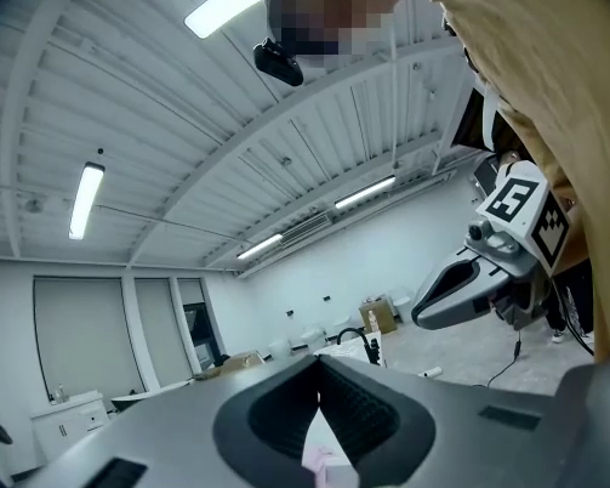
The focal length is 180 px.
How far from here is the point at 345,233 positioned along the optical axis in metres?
4.519

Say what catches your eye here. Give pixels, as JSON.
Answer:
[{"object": "pink cloth", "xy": [329, 480]}]

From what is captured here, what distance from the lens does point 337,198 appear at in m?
3.805

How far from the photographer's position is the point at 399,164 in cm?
266.5

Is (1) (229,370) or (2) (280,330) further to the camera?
(2) (280,330)

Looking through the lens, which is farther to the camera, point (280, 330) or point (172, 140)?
point (280, 330)

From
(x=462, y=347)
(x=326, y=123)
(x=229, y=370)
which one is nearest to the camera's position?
(x=462, y=347)

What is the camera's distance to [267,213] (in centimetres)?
342.2

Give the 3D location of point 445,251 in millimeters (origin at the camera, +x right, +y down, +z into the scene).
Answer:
(3212, 105, 3556)

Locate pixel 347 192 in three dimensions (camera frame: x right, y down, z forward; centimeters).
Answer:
(86.6, -107.9, 371.2)

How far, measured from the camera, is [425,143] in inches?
102.71

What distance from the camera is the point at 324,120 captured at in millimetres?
1978

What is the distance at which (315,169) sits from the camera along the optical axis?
9.072 ft

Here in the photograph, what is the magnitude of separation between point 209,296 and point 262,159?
341.6cm

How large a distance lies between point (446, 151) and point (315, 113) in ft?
8.888

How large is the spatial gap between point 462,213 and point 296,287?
180.08 inches

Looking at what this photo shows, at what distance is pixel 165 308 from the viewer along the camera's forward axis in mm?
3052

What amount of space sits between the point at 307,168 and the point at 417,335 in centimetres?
306.8
